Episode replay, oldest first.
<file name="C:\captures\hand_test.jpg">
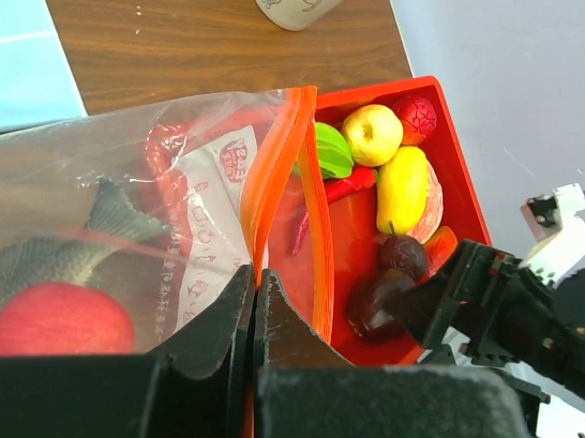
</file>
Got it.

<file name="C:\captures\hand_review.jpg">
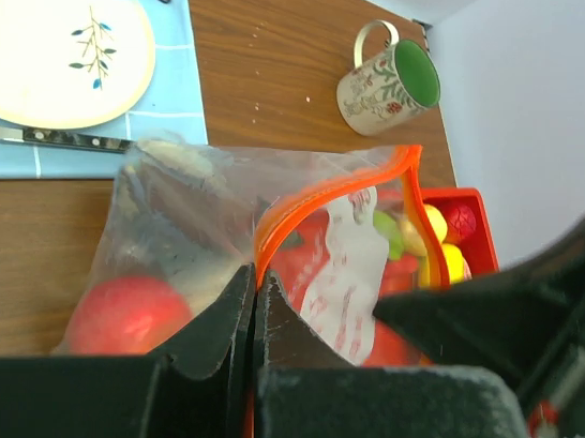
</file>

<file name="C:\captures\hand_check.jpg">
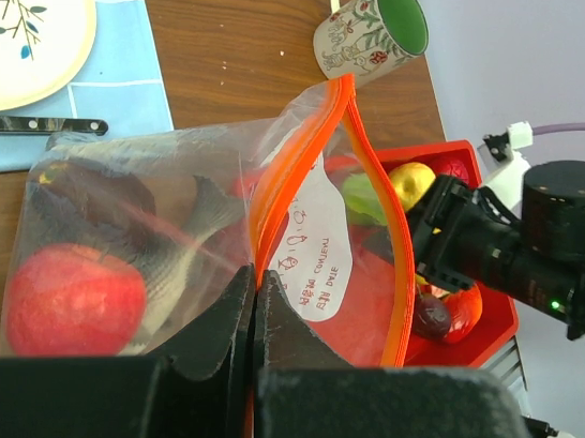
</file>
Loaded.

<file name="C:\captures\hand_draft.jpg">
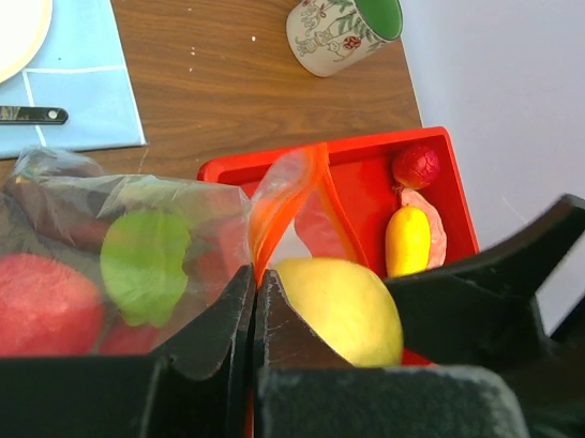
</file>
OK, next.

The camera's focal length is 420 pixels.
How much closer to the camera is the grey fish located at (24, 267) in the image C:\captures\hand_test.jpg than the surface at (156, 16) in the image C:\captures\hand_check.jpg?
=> 0.150 meters
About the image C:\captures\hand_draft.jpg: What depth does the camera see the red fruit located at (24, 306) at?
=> 0.240 meters
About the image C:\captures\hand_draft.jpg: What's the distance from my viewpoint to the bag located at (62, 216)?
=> 0.283 meters
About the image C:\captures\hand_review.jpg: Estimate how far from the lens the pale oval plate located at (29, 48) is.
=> 0.357 meters
